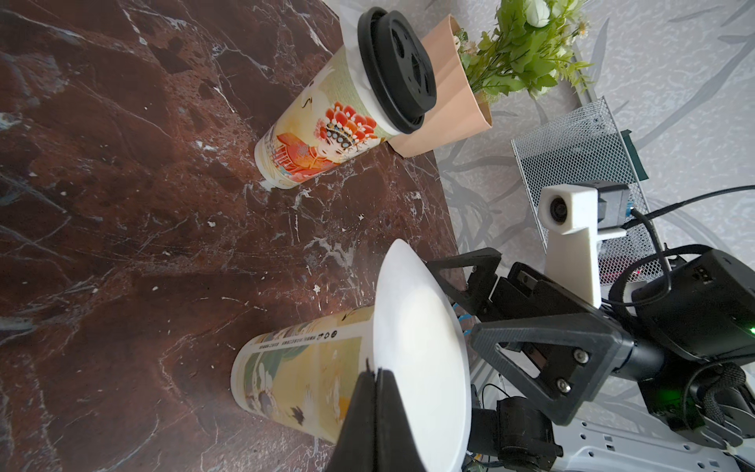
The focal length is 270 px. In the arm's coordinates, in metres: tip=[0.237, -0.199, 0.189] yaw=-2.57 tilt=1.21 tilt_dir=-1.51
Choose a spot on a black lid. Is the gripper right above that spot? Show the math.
Black lid: pixel (394, 54)
Where the gripper would land: (180, 385)
Gap right in the picture ≈ 0.008 m
Gap up in the picture ≈ 0.188 m
Picture right, in the arm's axes = (cos(yaw), sin(yaw)) = (cos(-2.57), sin(-2.57)) = (-0.841, -0.541)
Picture up, in the arm's axes = (-sin(yaw), cos(yaw)) = (0.541, -0.841)
Move = gap right × picture right + gap up × picture up = 0.008 × (-0.841, -0.541) + 0.188 × (0.541, -0.841) = (0.095, -0.162) m
Target = tip + move = (0.237, -0.199) + (0.095, -0.162) = (0.332, -0.361) m
Length of the move = √(0.095² + (-0.162)²) = 0.188 m
Lined up (within 0.02 m)? 0.188 ≥ 0.02, so no
